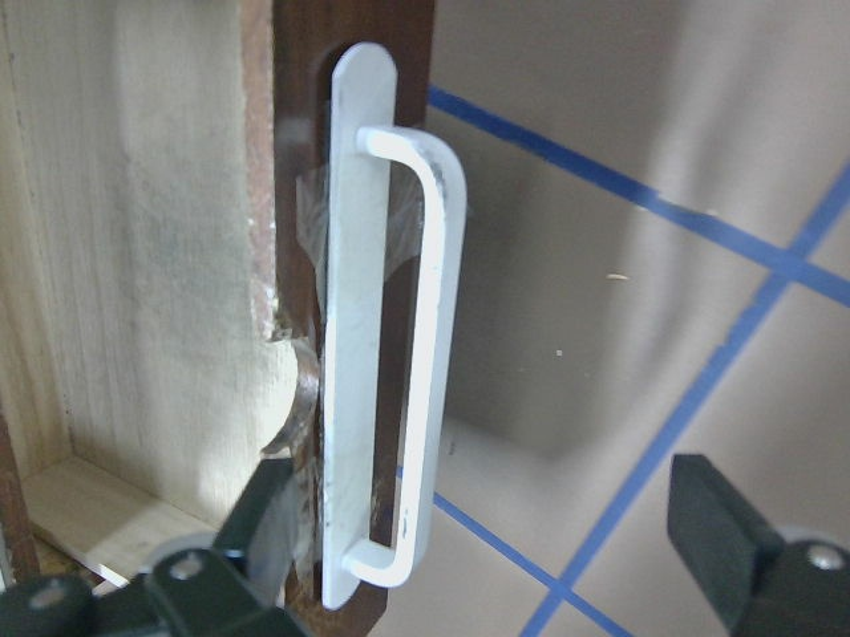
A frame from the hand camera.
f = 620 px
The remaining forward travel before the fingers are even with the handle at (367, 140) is 26 mm.
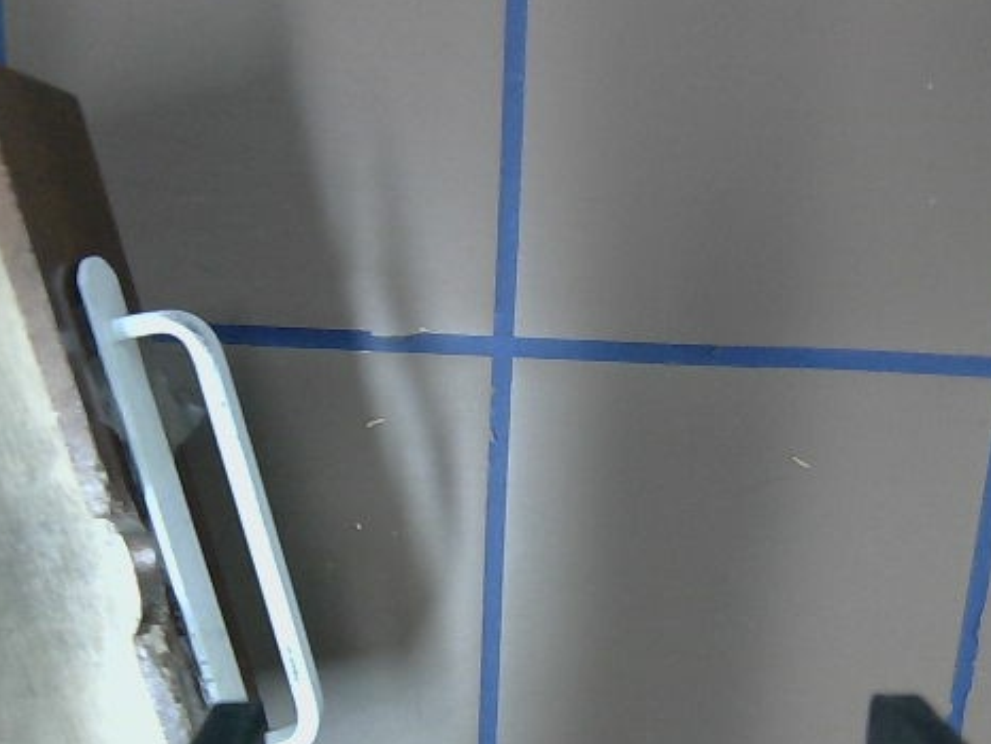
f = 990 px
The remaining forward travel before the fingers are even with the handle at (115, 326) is 171 mm.
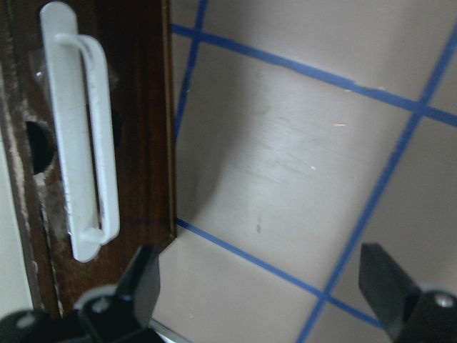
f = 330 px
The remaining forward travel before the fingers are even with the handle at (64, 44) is 97 mm.
